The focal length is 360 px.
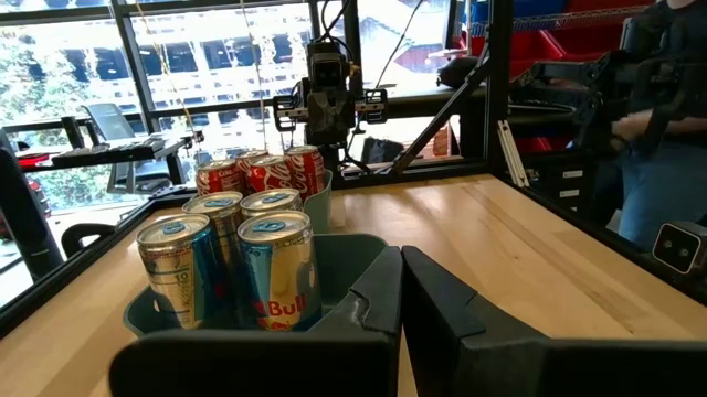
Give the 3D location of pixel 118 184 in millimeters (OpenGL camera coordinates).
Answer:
(-2178, 157, -3246)

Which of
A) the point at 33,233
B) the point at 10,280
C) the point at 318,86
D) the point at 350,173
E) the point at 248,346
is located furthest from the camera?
the point at 10,280

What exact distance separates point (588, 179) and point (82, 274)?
3.402 feet

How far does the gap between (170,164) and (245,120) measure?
1076 mm

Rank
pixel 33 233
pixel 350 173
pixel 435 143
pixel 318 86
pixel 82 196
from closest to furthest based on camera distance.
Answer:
pixel 318 86, pixel 350 173, pixel 435 143, pixel 33 233, pixel 82 196

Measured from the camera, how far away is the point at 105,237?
593 millimetres

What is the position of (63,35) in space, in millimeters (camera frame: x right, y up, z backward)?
(-2665, 1512, -3217)

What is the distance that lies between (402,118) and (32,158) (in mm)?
2331

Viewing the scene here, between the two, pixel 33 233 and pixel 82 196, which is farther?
pixel 82 196

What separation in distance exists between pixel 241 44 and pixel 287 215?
3.526m

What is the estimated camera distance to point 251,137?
3.525m

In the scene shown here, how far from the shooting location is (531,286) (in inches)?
15.73

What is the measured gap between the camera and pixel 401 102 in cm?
109.2

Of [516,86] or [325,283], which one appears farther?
[516,86]

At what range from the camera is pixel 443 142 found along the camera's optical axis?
0.974 meters

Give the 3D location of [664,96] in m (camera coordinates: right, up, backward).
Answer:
(0.557, 0.191, -0.640)

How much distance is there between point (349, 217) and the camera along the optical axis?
64.8 cm

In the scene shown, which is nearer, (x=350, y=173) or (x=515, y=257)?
(x=515, y=257)

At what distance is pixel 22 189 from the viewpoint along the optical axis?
1.851 m

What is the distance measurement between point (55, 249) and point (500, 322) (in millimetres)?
2548

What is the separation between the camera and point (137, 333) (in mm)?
259

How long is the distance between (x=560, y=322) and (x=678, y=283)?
0.148 metres

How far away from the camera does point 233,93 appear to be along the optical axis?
341.2 cm
